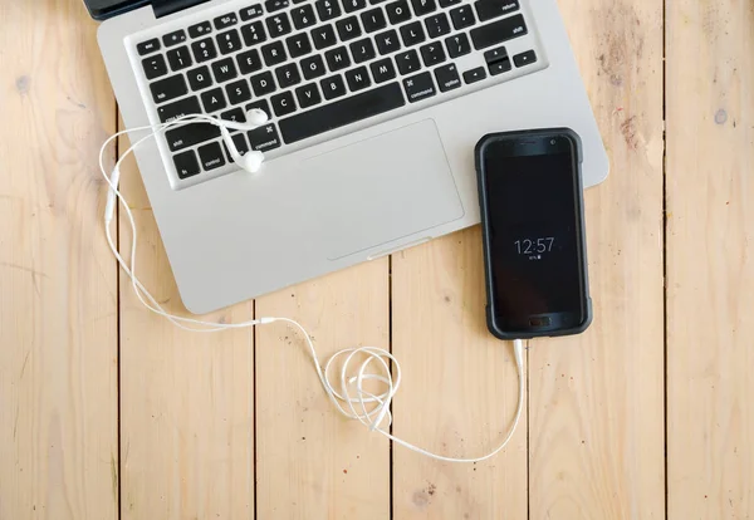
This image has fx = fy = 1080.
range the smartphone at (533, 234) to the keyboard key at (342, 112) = 7 inches
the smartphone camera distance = 31 inches
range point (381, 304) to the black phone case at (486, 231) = 4 inches
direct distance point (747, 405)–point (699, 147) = 8 inches
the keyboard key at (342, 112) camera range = 30 inches
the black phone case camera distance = 31 inches
